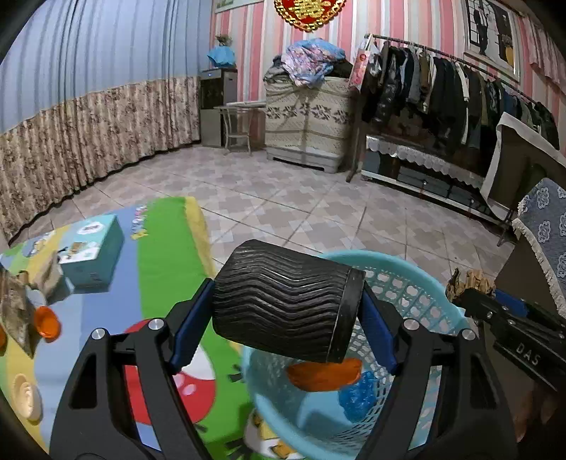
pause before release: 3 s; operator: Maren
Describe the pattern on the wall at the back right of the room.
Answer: It has vertical pink and white stripes.
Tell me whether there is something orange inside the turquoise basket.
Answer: Yes, there is.
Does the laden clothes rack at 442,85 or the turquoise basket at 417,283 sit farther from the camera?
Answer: laden clothes rack
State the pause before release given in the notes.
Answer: The pause before release is 3 s.
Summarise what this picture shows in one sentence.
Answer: A black gripper holds a dark ribbed object over a table with a colourful mat and a turquoise basket, in a tiled room with a rack of clothes at the back.
